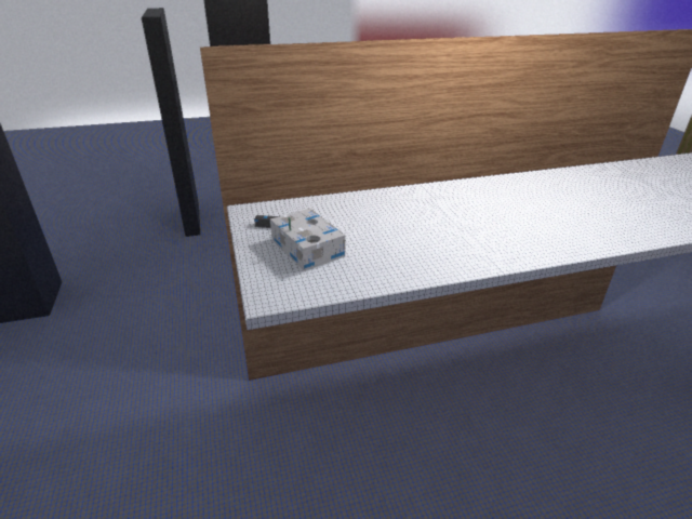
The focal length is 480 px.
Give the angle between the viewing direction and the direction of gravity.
57 deg.
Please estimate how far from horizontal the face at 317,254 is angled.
90 deg.
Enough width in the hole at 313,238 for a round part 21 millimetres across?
Yes.
